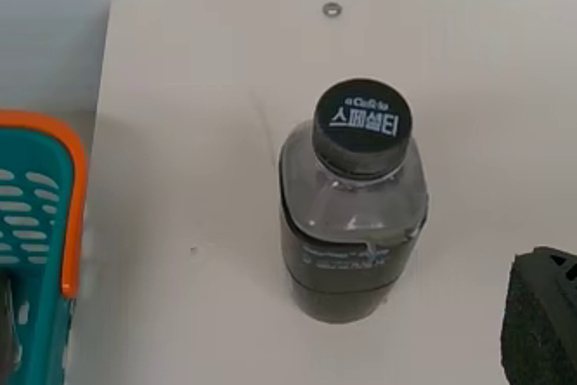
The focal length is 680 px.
<question>The dark coffee bottle — how wide is it in reality? Use cm.</question>
<answer>About 6.4 centimetres.</answer>
<question>What's the depth to the black cap? Use cm.</question>
<answer>About 26.9 centimetres.</answer>
<question>Can the hand, opened 2.3 centimetres, get around the black cap?</question>
<answer>No.</answer>
<question>How far does the dark coffee bottle lie from the point of view of this shot? Use cm.</question>
<answer>About 27.1 centimetres.</answer>
